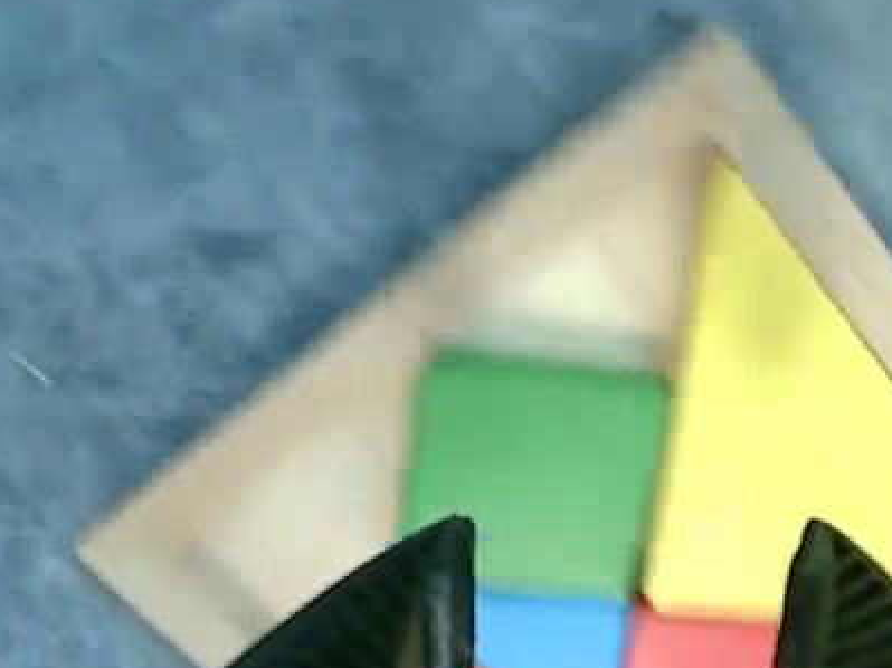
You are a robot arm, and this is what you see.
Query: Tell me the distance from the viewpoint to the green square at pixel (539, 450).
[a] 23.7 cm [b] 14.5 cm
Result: b
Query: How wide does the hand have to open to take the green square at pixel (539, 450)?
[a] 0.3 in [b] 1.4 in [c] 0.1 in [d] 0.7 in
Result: b
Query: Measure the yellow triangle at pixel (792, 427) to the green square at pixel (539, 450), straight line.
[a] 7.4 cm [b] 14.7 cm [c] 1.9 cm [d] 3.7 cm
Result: d
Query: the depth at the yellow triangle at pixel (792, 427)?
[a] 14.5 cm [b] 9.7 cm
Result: a
